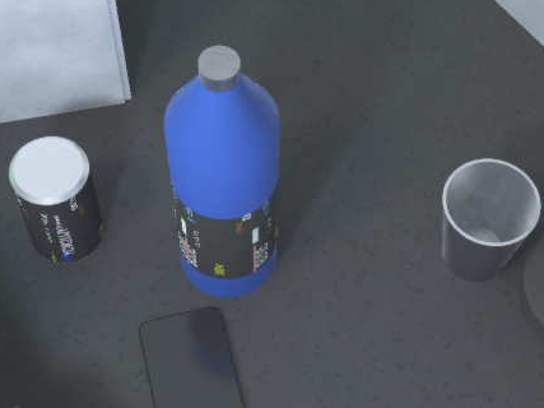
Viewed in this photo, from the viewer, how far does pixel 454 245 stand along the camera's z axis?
3.612 feet

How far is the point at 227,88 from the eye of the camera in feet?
2.944

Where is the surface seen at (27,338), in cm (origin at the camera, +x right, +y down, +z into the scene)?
(-21.5, 11.8, 112.8)

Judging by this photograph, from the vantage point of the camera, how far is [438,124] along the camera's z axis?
48.67 inches

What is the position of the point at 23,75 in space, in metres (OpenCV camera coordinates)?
(-0.228, -0.118, 1.172)

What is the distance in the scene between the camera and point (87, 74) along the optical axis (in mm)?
1190

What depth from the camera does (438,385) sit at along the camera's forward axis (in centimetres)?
110.8

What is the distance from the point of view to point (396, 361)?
111.9 cm

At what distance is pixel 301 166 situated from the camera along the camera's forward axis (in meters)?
1.212

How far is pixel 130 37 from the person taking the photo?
1281mm

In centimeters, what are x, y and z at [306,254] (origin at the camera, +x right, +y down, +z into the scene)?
(3.2, 4.7, 116.8)

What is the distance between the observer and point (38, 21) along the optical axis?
43.55 inches

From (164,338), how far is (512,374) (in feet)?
1.020
